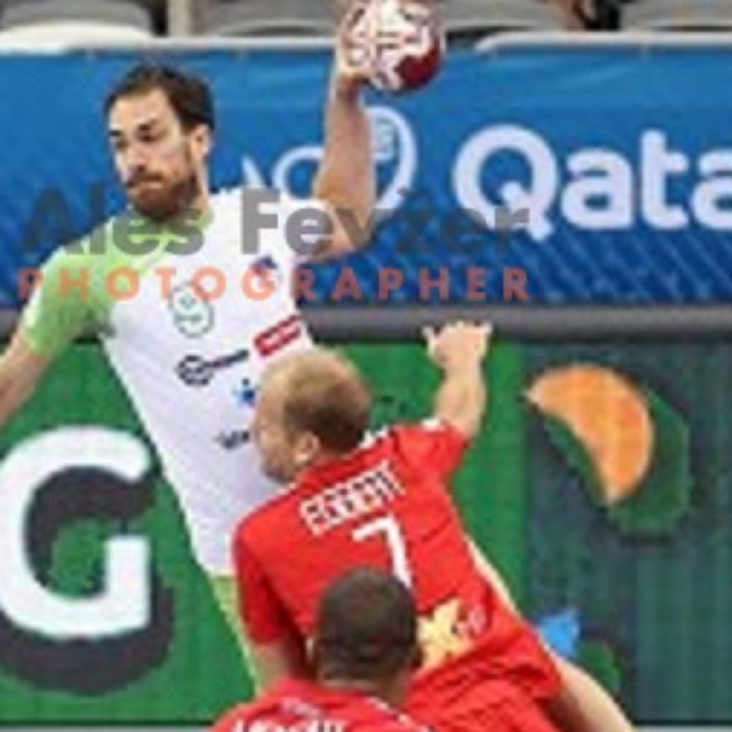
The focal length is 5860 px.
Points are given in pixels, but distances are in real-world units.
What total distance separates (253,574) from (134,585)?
19.9 feet

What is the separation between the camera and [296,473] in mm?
12692

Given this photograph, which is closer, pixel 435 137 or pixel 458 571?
pixel 458 571

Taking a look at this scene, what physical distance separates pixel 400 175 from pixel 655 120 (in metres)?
0.86

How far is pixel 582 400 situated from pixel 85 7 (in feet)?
11.4

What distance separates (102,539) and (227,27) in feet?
10.1

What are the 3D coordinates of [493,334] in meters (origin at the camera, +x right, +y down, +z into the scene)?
(0.41, -0.10, 18.72)

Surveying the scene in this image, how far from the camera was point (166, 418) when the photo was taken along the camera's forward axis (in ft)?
47.3

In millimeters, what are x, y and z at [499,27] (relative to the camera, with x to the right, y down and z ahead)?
(481, -1221, 21178)

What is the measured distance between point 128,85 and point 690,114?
5402 mm

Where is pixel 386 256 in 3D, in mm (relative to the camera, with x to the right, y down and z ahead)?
(66, -360, 19192)

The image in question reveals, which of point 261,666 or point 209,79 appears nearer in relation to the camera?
point 261,666

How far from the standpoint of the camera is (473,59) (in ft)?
63.6

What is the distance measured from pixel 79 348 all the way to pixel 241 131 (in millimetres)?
1121

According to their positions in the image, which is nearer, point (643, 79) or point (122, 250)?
point (122, 250)

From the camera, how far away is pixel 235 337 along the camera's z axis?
46.9 ft

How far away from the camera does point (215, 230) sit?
14.3 m

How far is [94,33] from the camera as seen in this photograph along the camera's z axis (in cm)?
2063

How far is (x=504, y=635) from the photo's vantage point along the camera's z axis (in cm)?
1286

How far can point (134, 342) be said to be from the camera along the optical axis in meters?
14.4

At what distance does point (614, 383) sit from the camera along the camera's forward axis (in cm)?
1874
